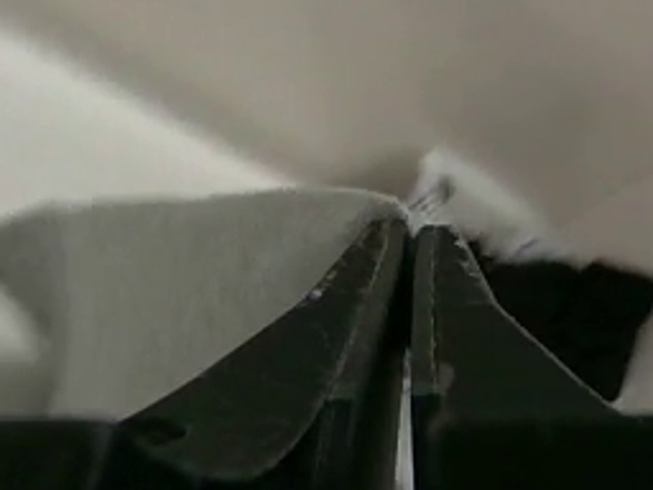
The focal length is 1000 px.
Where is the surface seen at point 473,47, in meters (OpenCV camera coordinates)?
(0.131, -0.176, 0.866)

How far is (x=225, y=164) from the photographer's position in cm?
85.2

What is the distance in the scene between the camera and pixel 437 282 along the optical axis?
0.116 metres

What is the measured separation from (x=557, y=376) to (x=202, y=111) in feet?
2.607

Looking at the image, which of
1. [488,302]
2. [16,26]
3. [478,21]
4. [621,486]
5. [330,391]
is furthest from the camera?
[478,21]

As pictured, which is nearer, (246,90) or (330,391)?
(330,391)

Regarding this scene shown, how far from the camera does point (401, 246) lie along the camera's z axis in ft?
0.445

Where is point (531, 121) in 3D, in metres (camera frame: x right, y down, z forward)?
(0.205, -0.123, 0.971)

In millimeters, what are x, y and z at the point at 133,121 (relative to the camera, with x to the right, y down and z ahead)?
(-148, -97, 790)

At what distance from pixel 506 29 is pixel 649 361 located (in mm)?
388

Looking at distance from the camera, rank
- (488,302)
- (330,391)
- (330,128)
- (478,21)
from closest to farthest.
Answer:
(330,391) < (488,302) < (478,21) < (330,128)

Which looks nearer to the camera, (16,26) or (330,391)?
(330,391)

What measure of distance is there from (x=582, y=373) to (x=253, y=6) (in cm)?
47.0

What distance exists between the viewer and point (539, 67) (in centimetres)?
90.1

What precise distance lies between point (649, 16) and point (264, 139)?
366 millimetres

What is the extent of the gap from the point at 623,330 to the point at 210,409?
948mm

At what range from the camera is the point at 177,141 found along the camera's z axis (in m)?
0.817

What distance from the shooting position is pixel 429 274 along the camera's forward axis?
0.120 m

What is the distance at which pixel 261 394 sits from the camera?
0.287 ft

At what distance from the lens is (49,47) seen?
0.752 metres

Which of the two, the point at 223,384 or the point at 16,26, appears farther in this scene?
the point at 16,26

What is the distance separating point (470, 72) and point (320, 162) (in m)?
0.177

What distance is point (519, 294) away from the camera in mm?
963
